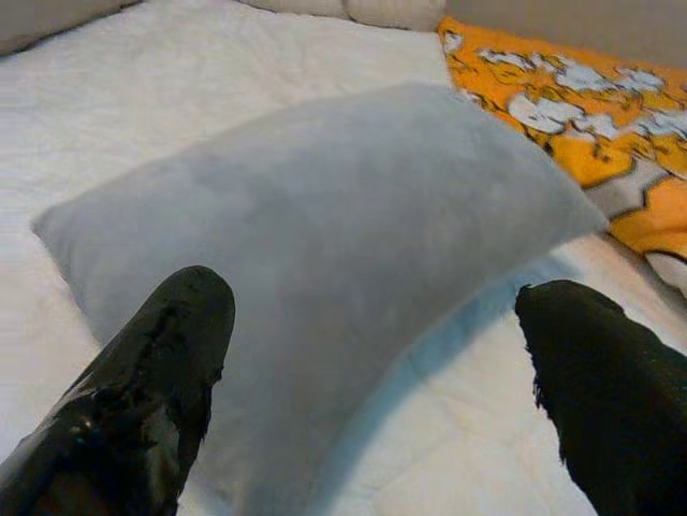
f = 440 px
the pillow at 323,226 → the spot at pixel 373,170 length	58 millimeters
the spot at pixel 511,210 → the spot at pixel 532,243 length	36 millimeters
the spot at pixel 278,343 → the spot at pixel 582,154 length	485 millimeters
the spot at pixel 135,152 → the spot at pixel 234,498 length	452 millimeters
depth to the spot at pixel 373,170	279 millimeters
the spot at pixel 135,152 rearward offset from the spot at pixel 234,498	329 millimeters
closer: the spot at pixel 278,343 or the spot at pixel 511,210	the spot at pixel 278,343
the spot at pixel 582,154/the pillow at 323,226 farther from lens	the spot at pixel 582,154
